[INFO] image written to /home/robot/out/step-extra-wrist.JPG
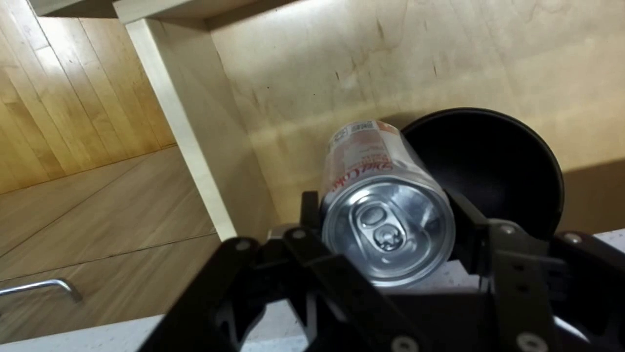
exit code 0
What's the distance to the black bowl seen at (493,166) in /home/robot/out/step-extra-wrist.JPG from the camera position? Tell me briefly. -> The camera is 0.248 metres from the black bowl seen at (493,166) in /home/robot/out/step-extra-wrist.JPG.
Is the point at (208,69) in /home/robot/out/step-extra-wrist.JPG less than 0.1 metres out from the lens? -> nope
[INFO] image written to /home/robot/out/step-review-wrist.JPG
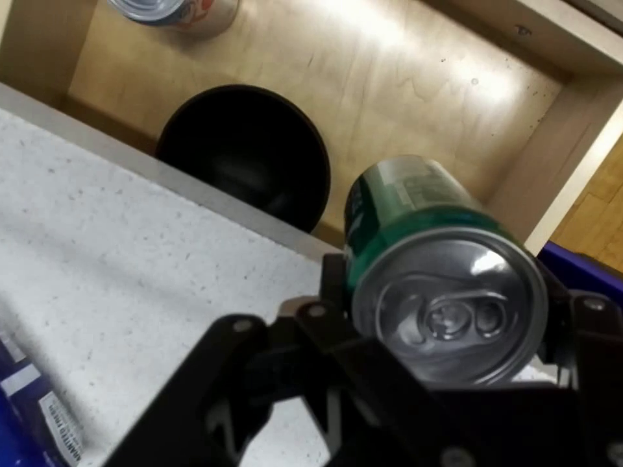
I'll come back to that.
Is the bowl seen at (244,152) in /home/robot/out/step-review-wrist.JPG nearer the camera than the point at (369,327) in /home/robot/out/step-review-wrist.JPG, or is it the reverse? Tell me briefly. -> The point at (369,327) in /home/robot/out/step-review-wrist.JPG is in front.
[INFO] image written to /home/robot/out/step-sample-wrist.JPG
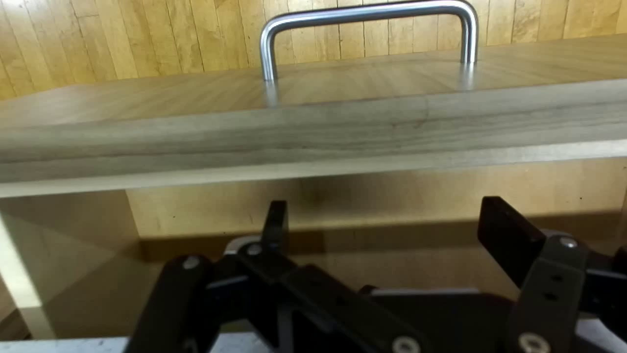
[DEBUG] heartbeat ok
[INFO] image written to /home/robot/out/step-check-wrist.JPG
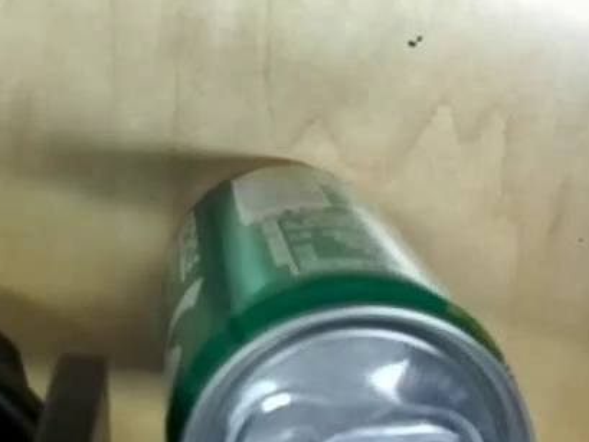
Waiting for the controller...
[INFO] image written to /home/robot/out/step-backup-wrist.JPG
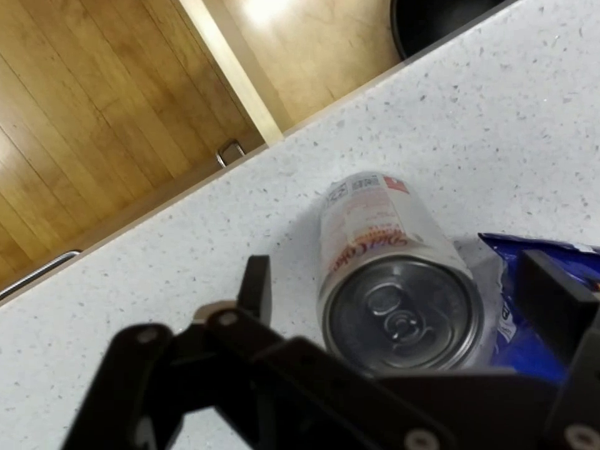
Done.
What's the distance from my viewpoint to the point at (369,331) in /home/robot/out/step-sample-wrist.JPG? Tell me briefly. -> Somewhere near 0.074 metres.
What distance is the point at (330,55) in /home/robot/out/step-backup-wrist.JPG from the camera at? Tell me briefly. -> It's roughly 0.362 metres from the lens.
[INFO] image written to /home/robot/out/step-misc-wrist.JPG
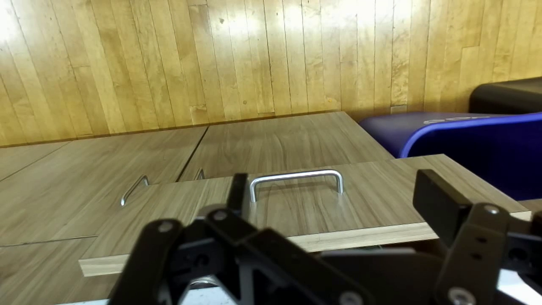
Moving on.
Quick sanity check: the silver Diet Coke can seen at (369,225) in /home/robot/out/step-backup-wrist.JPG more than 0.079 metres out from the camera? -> yep
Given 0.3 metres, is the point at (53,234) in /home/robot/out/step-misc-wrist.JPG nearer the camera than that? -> nope
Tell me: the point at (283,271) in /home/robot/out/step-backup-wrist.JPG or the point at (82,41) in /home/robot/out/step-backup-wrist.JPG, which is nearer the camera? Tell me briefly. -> The point at (283,271) in /home/robot/out/step-backup-wrist.JPG is nearer the lens.
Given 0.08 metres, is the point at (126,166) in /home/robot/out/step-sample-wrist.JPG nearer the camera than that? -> nope
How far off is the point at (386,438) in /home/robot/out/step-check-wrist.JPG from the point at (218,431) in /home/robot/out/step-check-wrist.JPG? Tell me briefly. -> 0.025 metres or so.
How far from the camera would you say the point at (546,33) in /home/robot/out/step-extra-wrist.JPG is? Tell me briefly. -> 0.252 metres or so.
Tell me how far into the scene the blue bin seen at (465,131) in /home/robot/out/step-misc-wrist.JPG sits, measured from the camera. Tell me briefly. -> The camera is 0.662 metres from the blue bin seen at (465,131) in /home/robot/out/step-misc-wrist.JPG.
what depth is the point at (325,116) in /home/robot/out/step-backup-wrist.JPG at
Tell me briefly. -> Roughly 0.231 metres.
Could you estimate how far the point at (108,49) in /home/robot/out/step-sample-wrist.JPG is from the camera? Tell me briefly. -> The camera is 0.891 metres from the point at (108,49) in /home/robot/out/step-sample-wrist.JPG.
